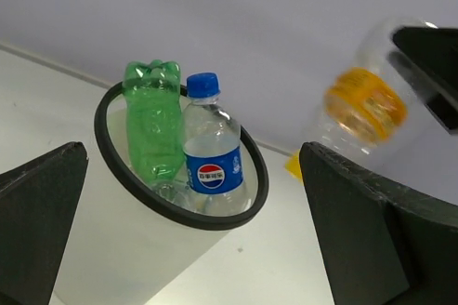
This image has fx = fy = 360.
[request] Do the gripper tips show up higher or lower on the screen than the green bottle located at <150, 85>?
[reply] lower
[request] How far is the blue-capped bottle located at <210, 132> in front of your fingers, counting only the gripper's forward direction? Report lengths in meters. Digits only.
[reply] 0.118
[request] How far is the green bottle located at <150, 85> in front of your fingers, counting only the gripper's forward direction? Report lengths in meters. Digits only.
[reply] 0.153
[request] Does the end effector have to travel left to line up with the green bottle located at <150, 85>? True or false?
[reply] true
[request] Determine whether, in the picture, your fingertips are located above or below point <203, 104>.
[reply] below
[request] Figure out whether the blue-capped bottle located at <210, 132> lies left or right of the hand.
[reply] right
